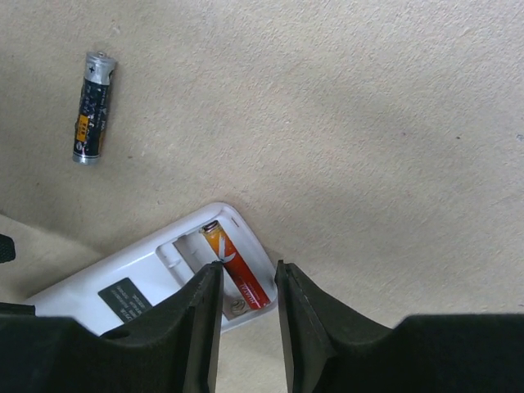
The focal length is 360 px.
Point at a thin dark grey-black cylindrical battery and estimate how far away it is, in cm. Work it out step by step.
Pixel: (100, 65)
Endpoints: (84, 164), (102, 52)
Size in the image = sqrt((102 - 84)^2 + (164 - 52)^2) = 113 px
True size ≈ 4.2 cm
Depth = focal length * true size / size in the image = 360 * 4.2 / 113 = 13.4 cm
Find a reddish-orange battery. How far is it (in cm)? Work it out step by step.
Pixel: (245, 280)
Endpoints: (208, 224), (262, 307)
Size in the image = sqrt((262 - 208)^2 + (307 - 224)^2) = 99 px
True size ≈ 4.3 cm
Depth = focal length * true size / size in the image = 360 * 4.3 / 99 = 15.6 cm
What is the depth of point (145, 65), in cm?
13.1
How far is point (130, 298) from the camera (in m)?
0.153
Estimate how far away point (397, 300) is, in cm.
16.3
